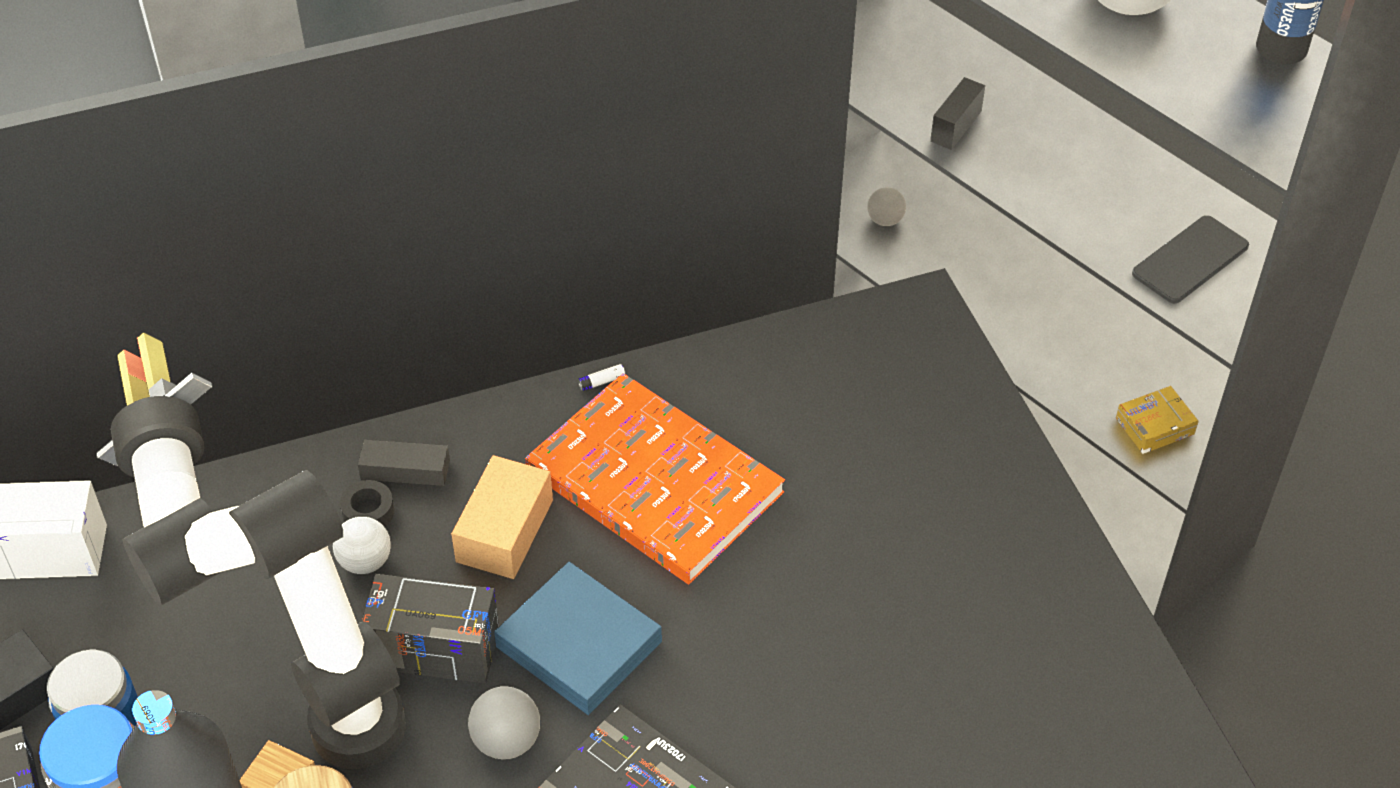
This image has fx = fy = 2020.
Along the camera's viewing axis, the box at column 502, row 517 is two hundred one centimetres out.
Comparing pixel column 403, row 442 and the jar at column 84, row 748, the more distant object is pixel column 403, row 442.
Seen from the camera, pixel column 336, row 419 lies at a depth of two hundred sixty-one centimetres.
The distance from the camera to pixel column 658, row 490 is two hundred seven centimetres.
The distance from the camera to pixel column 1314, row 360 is two hundred sixty-three centimetres.
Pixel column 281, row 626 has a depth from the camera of one hundred ninety-nine centimetres.
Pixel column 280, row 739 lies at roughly one hundred ninety centimetres from the camera.
